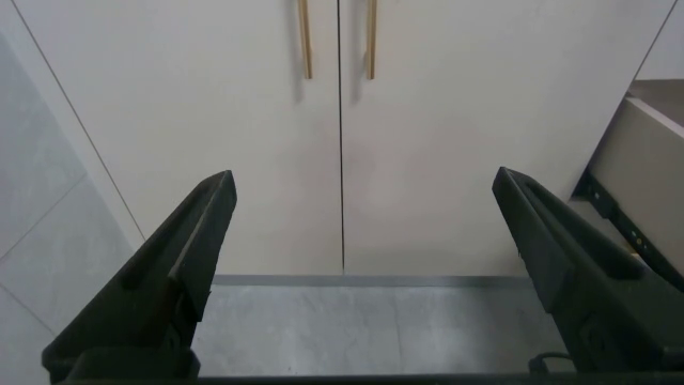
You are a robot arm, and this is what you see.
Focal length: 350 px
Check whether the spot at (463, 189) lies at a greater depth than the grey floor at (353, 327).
no
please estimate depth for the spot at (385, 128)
51.9 centimeters
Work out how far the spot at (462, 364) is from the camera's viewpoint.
70.4 centimeters
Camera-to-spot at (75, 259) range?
55.9 centimeters
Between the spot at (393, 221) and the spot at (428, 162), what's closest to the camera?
the spot at (428, 162)
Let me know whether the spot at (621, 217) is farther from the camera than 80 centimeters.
no
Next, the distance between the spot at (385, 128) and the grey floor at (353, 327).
46.6 centimeters
